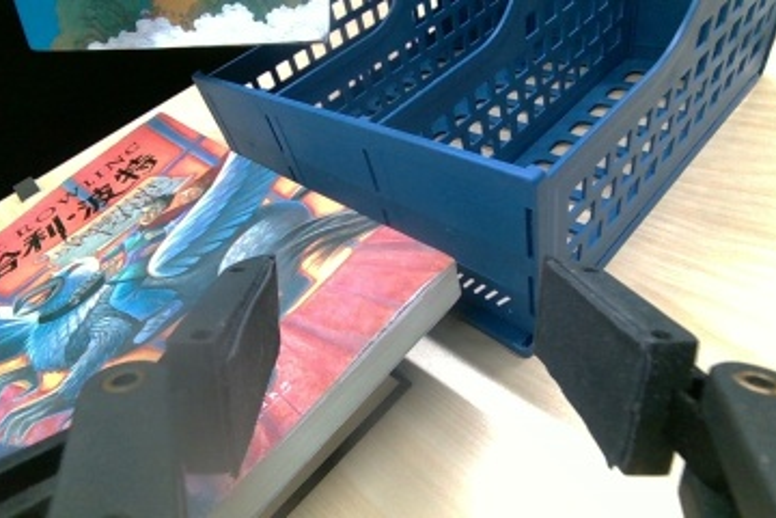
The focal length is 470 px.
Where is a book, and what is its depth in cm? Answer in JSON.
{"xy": [65, 24], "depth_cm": 26.1}
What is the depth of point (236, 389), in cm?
7.3
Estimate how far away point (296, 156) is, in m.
0.266
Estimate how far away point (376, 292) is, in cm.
15.9
